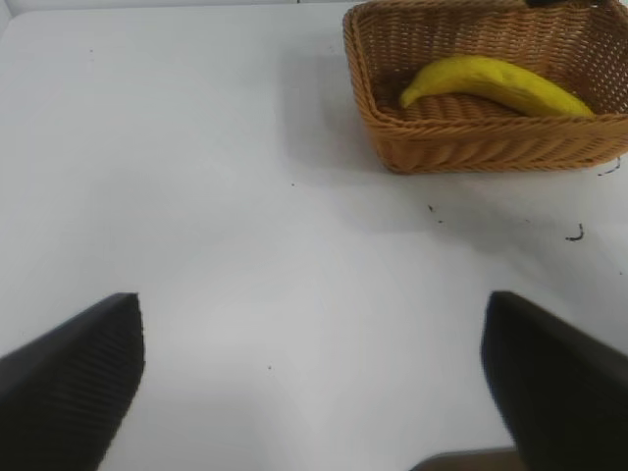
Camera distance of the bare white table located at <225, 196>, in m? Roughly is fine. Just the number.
0.47
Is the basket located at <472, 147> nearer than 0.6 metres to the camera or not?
Yes.
